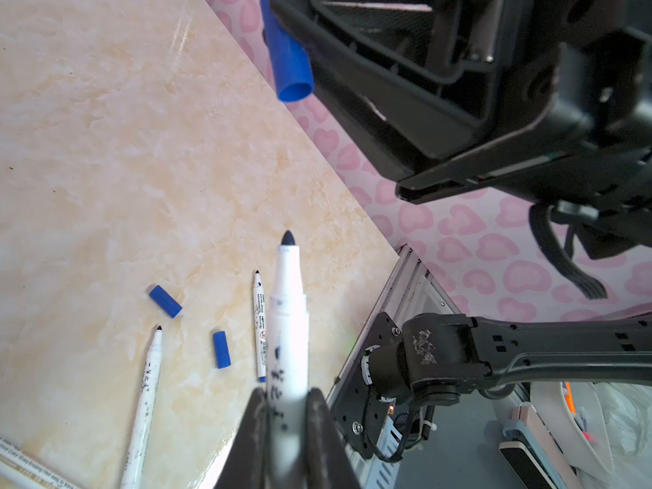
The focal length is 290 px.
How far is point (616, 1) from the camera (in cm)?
7.1
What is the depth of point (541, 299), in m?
0.555
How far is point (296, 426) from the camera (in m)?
0.079
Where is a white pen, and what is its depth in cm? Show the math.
Pixel: (288, 301)
Edge pixels: (267, 364), (307, 365)
Span in pixels = sqrt((307 - 267)^2 + (365 - 364)^2) = 40 px
Actual span: about 1.1 cm
Depth = focal length * actual span / span in pixels = 290 * 1.1 / 40 = 8.0 cm
